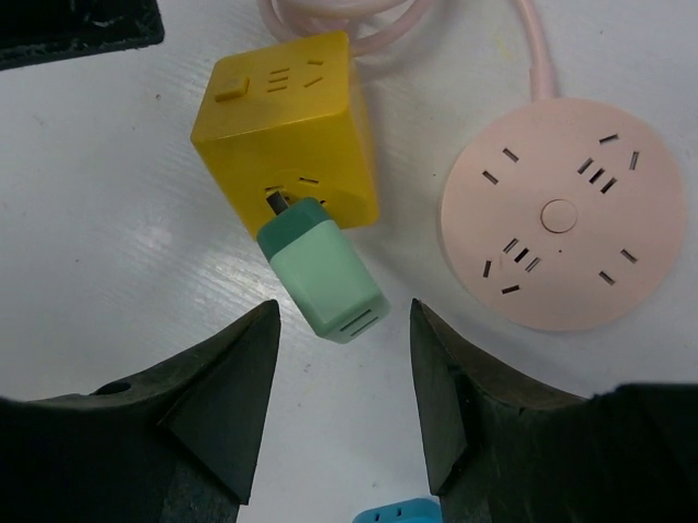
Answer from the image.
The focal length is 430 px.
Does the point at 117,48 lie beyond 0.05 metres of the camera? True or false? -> True.
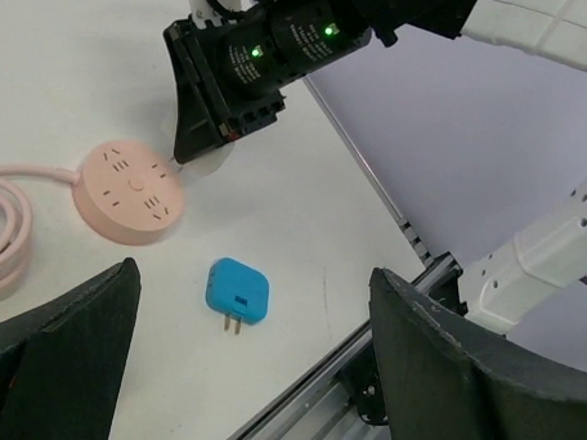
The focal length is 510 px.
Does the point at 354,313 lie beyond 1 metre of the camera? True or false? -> False.
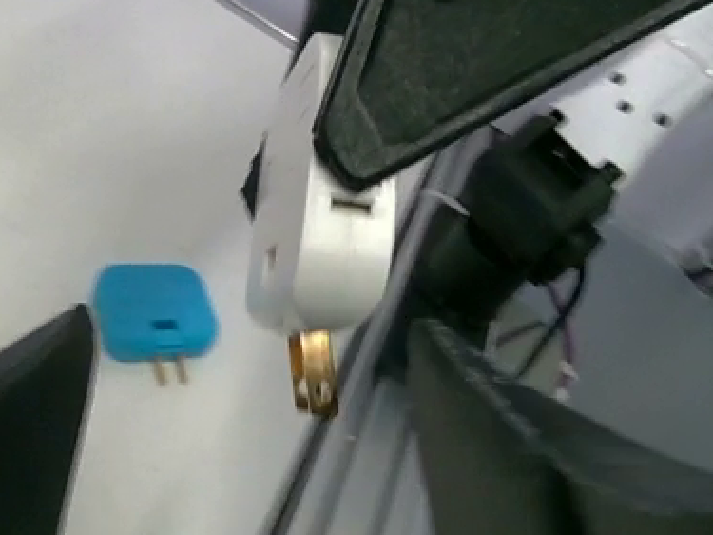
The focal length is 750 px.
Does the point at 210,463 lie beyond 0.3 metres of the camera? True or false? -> True.
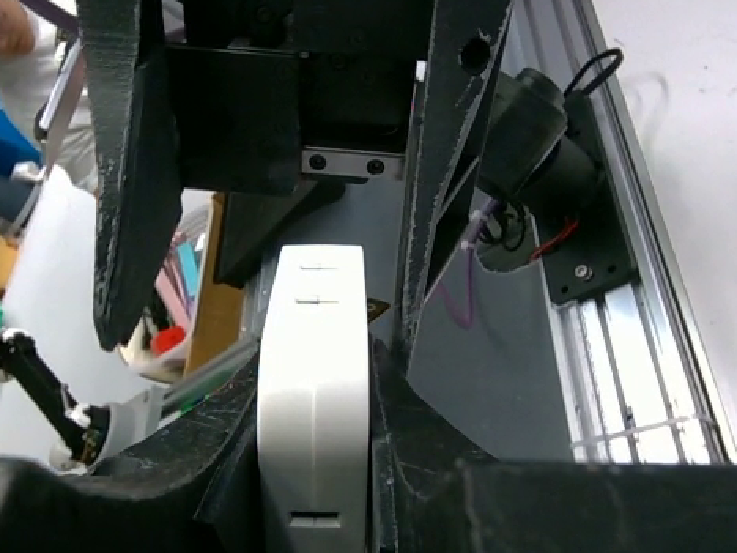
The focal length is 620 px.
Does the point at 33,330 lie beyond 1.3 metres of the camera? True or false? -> True.
